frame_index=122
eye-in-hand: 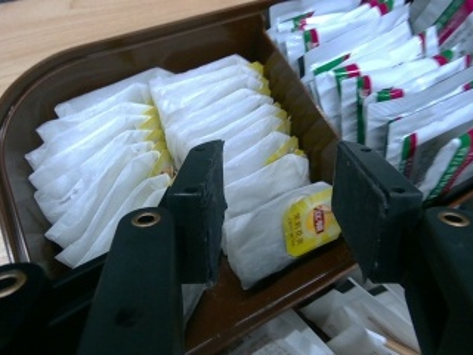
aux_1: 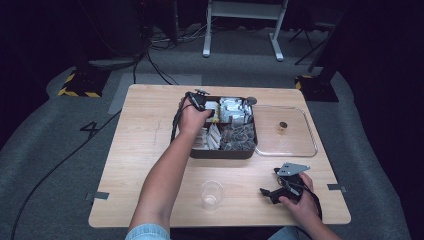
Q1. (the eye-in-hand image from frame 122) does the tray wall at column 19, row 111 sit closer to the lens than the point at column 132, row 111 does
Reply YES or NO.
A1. YES.

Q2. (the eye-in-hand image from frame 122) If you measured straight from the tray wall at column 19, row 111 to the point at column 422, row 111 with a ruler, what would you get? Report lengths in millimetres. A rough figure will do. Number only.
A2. 163

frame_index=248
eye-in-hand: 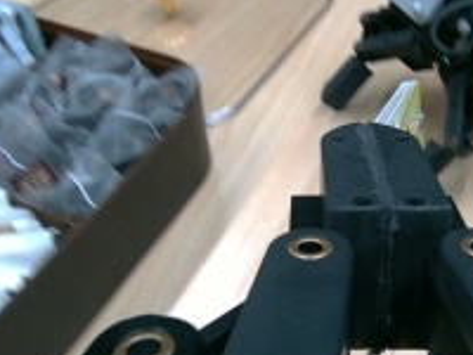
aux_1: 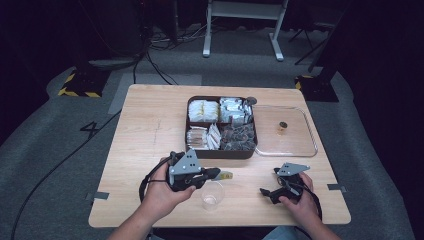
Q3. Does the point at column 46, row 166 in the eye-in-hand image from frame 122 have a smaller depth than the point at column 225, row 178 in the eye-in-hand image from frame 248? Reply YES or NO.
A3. YES.

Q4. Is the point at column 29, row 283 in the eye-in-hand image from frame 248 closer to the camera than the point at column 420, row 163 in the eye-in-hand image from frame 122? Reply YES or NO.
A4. NO.

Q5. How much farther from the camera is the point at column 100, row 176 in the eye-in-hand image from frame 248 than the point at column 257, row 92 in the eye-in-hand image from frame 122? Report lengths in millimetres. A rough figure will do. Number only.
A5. 113

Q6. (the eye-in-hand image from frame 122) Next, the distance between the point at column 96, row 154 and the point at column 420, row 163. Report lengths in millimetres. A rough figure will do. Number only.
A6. 147

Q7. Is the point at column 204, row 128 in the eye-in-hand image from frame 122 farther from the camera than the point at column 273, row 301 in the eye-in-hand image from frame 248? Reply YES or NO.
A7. YES.

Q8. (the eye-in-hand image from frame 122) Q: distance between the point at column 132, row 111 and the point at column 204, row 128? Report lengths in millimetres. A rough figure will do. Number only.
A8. 35

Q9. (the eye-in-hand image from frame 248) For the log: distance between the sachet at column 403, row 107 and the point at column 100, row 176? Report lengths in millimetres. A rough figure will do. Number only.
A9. 162

